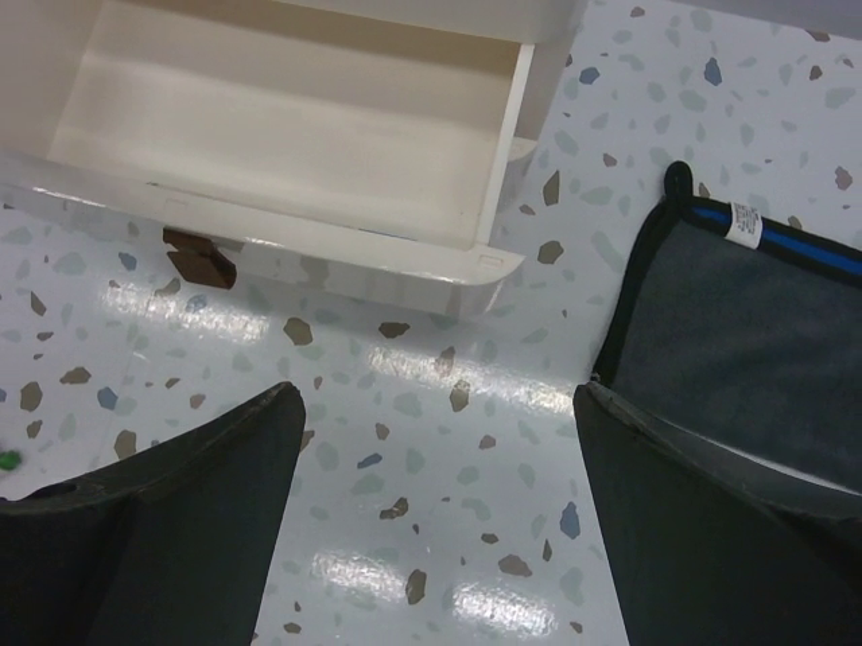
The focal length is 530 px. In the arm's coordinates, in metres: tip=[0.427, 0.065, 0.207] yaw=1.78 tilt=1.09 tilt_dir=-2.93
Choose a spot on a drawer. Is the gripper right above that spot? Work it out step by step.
Drawer: at (354, 147)
Spot straight below the gripper: (440, 424)
Offset right in the image ≈ -0.043 m
Offset up in the image ≈ 0.137 m
Image right, in the arm's axes = (cos(yaw), sin(yaw)) = (cos(1.78), sin(1.78)) = (-0.208, 0.978)
Image up, in the arm's axes = (-sin(yaw), cos(yaw)) = (-0.978, -0.208)
Move = offset right × image right + offset up × image up = -0.043 × (-0.208, 0.978) + 0.137 × (-0.978, -0.208) = (-0.125, -0.071) m
New position = tip + move = (0.427, 0.065) + (-0.125, -0.071) = (0.302, -0.006) m
Distance to move = √((-0.125)² + (-0.071)²) = 0.144 m
Lined up (within 0.02 m)? 0.144 ≥ 0.02, so no
